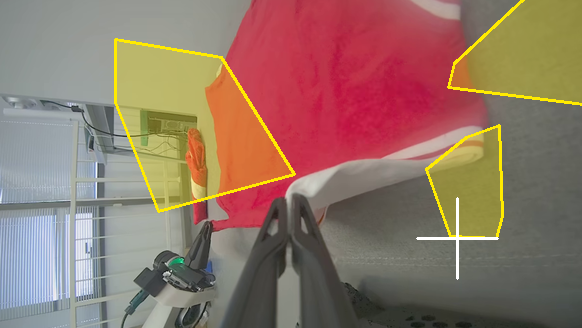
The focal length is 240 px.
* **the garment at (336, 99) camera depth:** 197 mm
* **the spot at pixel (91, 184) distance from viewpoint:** 2188 mm
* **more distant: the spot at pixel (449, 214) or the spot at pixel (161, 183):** the spot at pixel (161, 183)
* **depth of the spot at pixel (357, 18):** 179 mm
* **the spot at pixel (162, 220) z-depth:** 2476 mm
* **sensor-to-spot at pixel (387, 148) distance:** 160 mm
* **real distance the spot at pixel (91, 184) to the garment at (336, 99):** 2769 mm
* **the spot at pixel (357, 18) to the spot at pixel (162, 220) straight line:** 2784 mm
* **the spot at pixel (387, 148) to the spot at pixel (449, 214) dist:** 53 mm
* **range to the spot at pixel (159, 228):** 2444 mm
